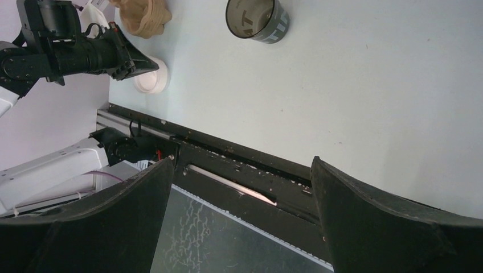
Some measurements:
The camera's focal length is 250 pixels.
**Fingertips: closer than 0.7 meters to the black cup?**
yep

